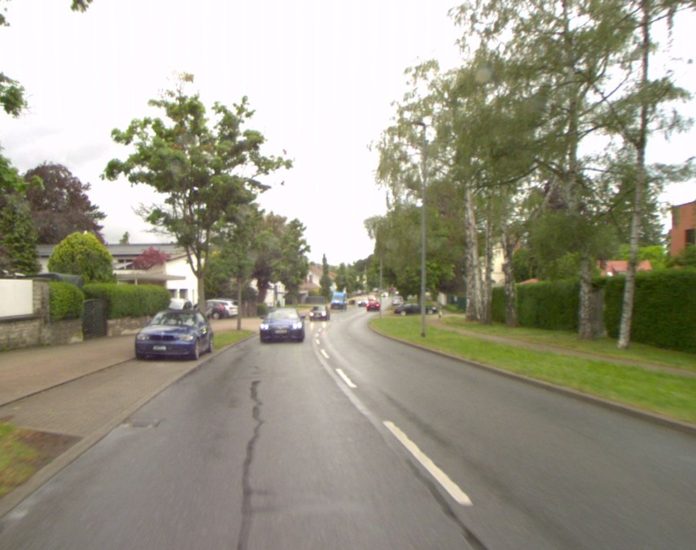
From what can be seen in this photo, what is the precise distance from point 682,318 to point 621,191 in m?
4.51

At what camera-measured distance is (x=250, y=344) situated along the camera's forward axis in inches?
879

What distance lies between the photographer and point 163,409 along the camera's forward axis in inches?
335

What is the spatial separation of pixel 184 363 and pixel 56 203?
5681 cm

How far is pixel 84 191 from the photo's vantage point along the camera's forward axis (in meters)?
64.8

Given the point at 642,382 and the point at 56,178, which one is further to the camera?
the point at 56,178

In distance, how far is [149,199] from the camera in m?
20.3

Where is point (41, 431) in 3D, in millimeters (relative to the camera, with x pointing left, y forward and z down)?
(4019, 6586, 2034)

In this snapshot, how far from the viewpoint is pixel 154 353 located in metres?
14.1

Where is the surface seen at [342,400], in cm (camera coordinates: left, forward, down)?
(19, 926, 210)

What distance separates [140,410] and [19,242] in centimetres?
3329

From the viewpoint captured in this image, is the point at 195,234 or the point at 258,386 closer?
the point at 258,386

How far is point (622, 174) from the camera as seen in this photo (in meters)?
20.5

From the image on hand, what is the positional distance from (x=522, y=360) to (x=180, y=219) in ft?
36.3

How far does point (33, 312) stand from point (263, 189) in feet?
31.1

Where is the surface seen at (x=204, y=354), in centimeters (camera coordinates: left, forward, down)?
(480, 1743, 259)

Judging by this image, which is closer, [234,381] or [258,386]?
[258,386]

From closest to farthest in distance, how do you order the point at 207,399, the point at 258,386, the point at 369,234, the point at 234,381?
the point at 207,399 < the point at 258,386 < the point at 234,381 < the point at 369,234

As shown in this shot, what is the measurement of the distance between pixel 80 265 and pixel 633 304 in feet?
84.3

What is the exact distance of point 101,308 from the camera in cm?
2199

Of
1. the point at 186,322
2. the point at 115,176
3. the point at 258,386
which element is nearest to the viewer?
the point at 258,386

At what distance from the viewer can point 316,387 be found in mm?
10707

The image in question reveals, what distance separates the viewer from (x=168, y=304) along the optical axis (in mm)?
30129
